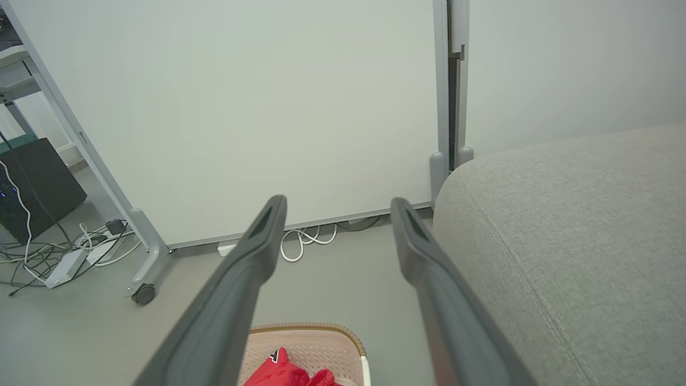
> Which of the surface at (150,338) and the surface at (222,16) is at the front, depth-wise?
the surface at (222,16)
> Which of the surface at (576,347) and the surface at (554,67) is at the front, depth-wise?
the surface at (576,347)
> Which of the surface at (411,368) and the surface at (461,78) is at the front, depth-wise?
the surface at (411,368)
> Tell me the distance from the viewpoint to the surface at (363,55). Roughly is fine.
61 cm
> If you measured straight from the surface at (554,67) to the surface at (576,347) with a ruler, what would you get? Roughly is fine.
68 cm
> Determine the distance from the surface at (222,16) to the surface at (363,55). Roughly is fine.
33 cm
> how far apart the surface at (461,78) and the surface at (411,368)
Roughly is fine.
65 cm
